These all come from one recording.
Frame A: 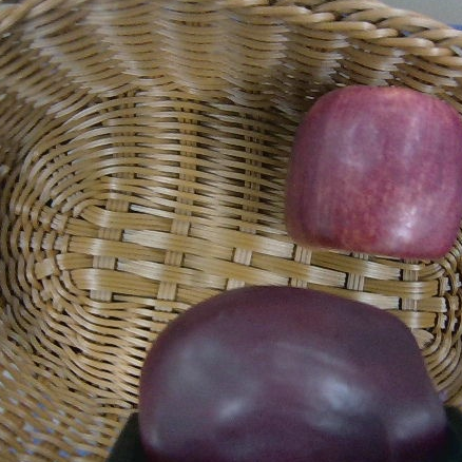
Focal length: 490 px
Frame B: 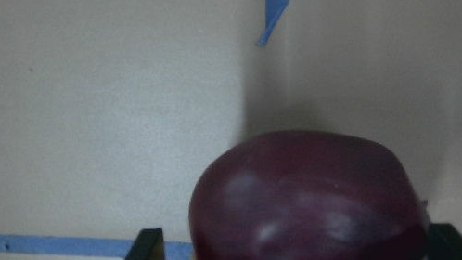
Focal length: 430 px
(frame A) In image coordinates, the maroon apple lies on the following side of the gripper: right.
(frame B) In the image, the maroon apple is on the right.
